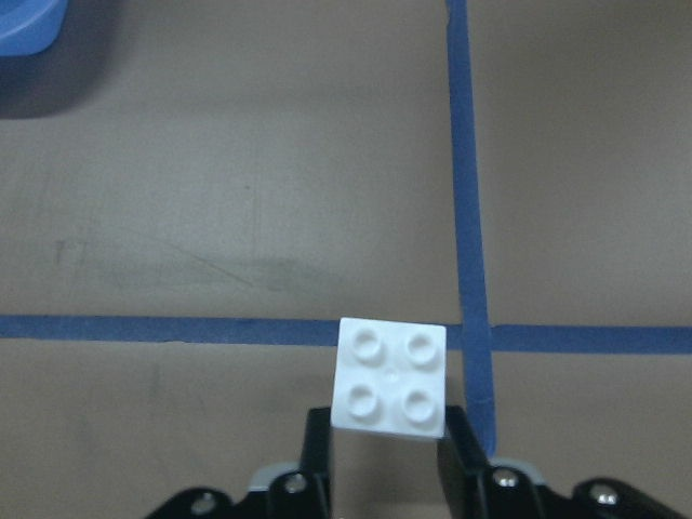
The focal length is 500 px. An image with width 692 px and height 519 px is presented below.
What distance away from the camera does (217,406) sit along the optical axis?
183 mm

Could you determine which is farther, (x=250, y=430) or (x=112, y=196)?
(x=112, y=196)

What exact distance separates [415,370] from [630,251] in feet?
0.353

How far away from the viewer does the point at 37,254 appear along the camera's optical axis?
211mm

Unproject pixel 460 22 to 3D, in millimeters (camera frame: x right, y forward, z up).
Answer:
(52, 240, 113)

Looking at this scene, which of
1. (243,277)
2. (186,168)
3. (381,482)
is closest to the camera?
(381,482)

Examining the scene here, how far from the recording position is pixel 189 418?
0.182 meters

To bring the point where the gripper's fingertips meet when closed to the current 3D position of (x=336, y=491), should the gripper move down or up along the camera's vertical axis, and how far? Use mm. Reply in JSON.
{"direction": "down", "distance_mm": 20}

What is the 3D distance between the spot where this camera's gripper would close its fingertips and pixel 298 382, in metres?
0.042

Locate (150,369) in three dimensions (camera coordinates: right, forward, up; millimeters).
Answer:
(-77, 190, -43)

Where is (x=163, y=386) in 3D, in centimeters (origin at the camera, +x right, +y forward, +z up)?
(-7.1, 18.7, -4.9)

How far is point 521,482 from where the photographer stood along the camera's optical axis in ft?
0.367

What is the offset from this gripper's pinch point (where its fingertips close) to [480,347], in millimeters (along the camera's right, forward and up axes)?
(36, 24, 26)

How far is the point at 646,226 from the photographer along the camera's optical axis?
196 millimetres

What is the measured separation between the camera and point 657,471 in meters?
0.165

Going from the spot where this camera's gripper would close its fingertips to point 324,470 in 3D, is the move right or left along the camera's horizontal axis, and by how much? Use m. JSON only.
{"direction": "left", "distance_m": 0.018}

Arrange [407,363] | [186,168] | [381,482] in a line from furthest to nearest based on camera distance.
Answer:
[186,168] → [381,482] → [407,363]

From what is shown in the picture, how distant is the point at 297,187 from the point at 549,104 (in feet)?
0.382

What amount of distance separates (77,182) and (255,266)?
0.094 metres

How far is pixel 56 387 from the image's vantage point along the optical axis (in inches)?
7.47

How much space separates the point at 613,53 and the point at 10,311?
0.284m

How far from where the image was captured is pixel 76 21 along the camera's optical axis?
0.258 metres

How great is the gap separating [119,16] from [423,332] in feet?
0.758

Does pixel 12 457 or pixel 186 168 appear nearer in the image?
pixel 12 457

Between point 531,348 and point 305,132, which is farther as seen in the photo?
point 305,132

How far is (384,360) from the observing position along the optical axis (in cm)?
14.5
